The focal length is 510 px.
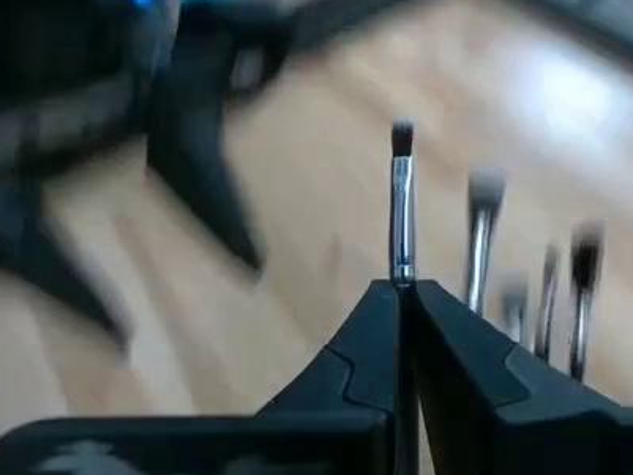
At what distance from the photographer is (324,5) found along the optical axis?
19.13 inches

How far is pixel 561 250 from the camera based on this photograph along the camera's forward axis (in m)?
0.320

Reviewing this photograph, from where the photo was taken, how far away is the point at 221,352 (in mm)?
318

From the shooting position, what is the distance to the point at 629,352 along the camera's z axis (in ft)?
0.909

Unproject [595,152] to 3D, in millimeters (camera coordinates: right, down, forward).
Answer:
(208, -63, 359)

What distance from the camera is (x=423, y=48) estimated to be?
0.455 metres

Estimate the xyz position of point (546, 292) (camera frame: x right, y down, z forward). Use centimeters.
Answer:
(14.3, 3.4, 30.5)

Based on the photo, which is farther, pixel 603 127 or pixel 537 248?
pixel 603 127

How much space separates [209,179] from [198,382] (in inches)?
7.15

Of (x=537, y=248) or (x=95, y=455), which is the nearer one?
(x=95, y=455)

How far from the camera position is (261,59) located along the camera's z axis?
211 mm

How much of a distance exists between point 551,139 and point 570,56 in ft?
0.345

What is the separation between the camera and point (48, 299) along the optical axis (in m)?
0.138

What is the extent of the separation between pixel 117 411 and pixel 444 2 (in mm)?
450

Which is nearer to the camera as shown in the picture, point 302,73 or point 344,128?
point 344,128

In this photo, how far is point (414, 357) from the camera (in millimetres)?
97

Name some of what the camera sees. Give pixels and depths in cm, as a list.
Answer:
- silvery shaft [401, 262]: 10.2 cm

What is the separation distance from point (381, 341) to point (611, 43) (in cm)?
45.5
